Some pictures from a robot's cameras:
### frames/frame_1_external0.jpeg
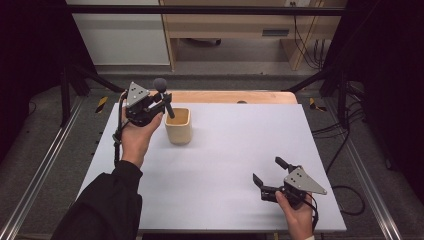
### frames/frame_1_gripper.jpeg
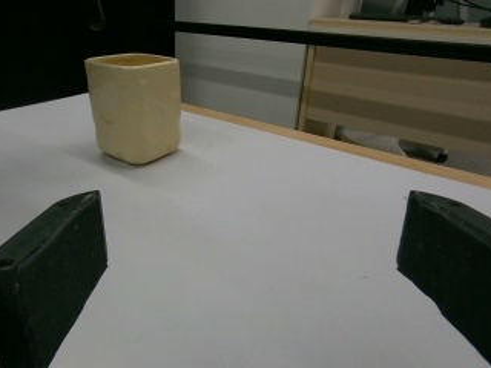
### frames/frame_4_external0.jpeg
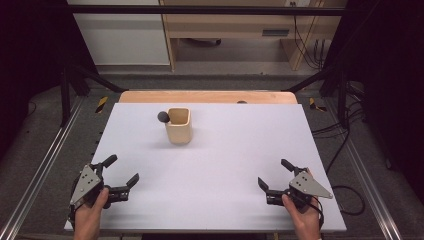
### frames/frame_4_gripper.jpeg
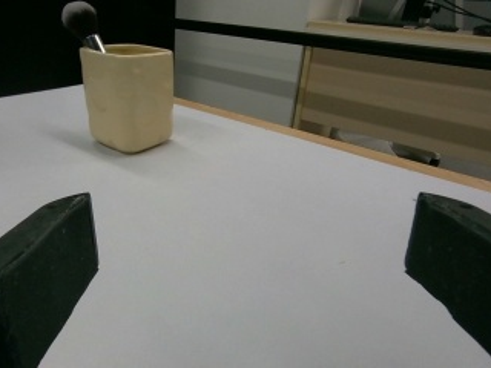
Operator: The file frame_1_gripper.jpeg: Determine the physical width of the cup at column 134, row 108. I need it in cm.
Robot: 9.7cm.
